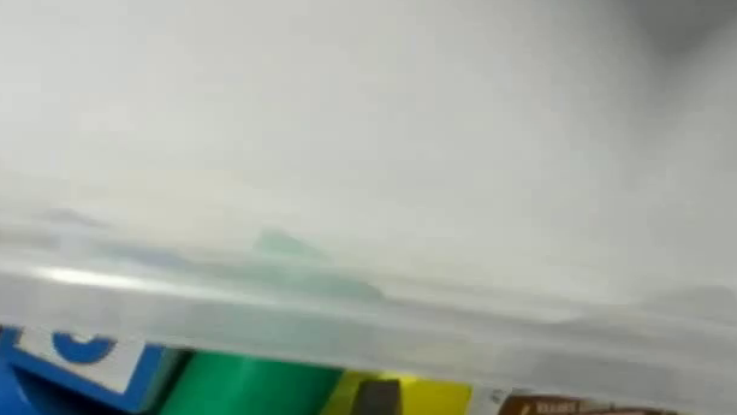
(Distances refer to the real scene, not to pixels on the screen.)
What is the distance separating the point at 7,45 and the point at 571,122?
0.125m

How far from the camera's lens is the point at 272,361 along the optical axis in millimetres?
173

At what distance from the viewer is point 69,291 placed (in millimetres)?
93

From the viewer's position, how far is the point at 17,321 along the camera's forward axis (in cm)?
9.3

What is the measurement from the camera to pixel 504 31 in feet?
0.667

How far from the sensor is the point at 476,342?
0.310ft

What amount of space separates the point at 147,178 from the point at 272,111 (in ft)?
0.109

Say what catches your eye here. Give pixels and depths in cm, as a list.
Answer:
- lunchbox (546, 355): 9.5 cm

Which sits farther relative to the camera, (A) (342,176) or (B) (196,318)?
(A) (342,176)

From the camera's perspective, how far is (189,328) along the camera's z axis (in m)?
0.093

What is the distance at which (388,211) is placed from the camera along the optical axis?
21.5 cm

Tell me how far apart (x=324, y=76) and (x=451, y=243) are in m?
0.050

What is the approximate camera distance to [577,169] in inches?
8.37

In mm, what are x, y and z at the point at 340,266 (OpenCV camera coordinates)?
(-6, 14, 213)

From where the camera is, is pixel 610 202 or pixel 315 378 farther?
pixel 610 202

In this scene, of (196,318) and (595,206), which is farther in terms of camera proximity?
(595,206)

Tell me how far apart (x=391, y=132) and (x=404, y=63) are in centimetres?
1.6

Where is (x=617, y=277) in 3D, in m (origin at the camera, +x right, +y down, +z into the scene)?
(0.064, 0.018, 0.220)
